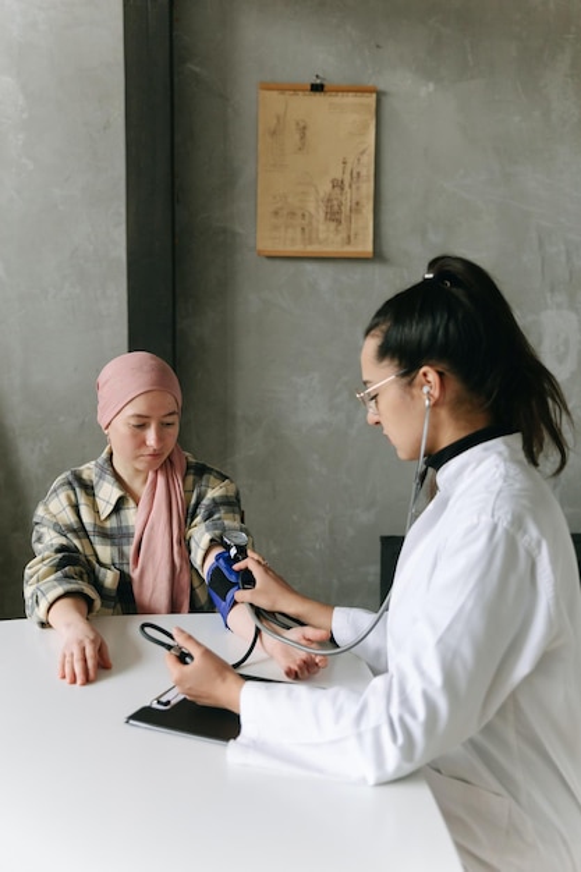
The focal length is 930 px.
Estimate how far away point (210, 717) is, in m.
1.263
